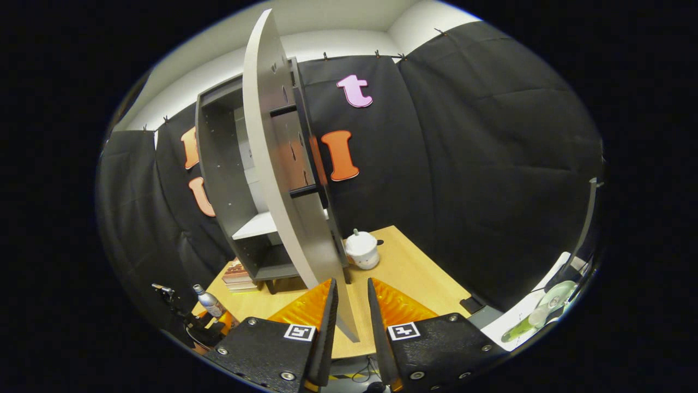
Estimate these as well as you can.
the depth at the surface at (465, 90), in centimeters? 45.0
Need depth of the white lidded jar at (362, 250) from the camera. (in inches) 21.3
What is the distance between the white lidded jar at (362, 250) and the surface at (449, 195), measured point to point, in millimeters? 546
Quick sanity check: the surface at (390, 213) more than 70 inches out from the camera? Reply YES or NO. NO.
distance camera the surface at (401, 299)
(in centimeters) 9.5
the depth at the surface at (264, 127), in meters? 0.115
